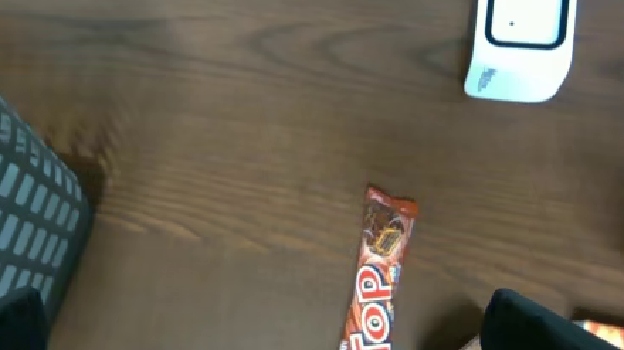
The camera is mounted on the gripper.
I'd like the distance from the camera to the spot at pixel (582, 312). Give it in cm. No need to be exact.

I'd estimate 43 cm.

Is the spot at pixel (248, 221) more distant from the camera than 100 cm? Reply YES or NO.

NO

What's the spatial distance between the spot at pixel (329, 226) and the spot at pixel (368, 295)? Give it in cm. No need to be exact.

Roughly 8 cm.

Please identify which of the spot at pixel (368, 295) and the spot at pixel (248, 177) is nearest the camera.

Going with the spot at pixel (368, 295).

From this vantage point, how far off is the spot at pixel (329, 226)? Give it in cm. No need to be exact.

Depth: 47 cm.

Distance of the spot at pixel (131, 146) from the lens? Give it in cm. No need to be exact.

Depth: 52 cm.

